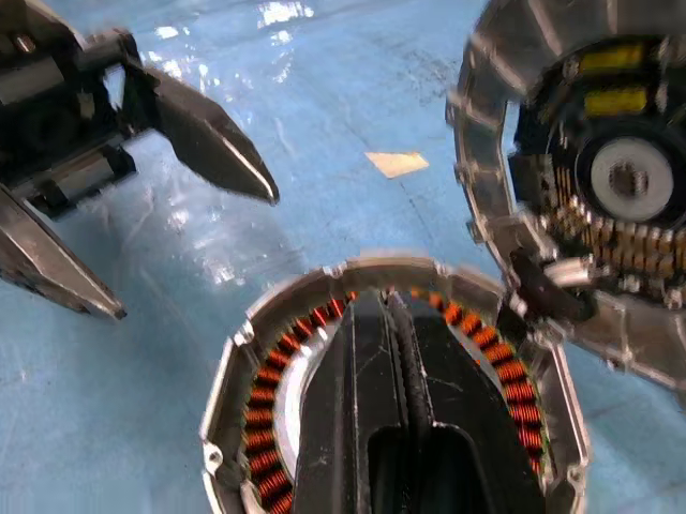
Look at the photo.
pixel (122, 349) z distance from camera:
158 millimetres
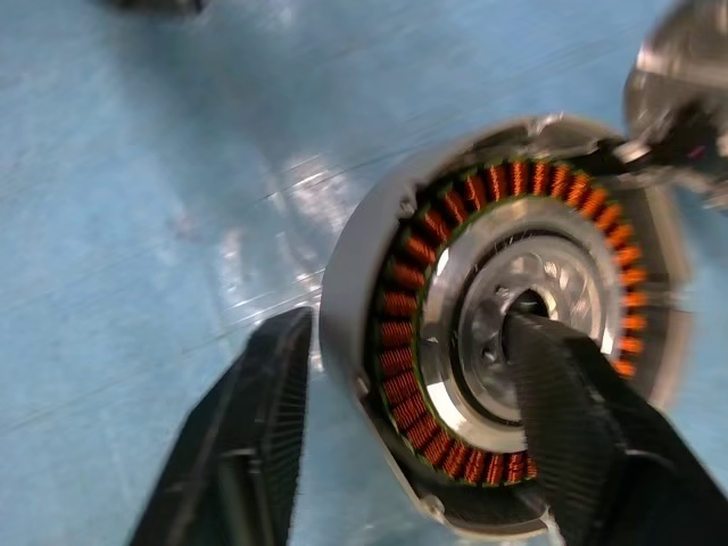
pixel (675, 266) z distance from camera:
110 millimetres
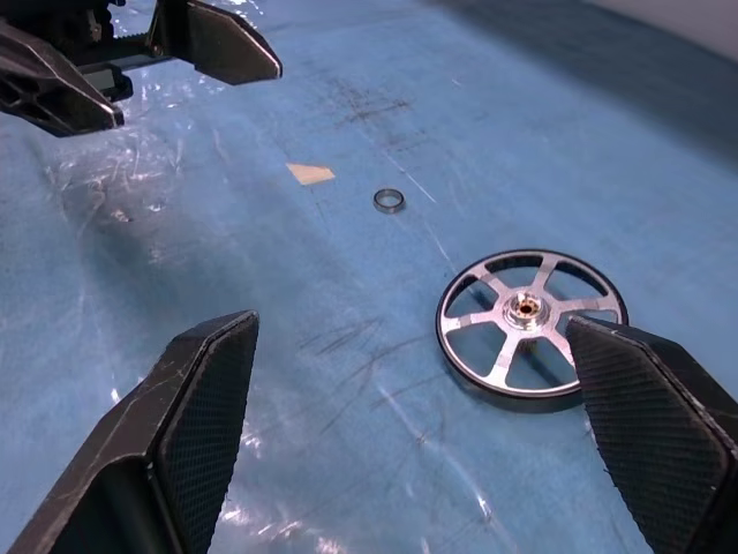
pixel (74, 95) z distance from camera:
134 millimetres
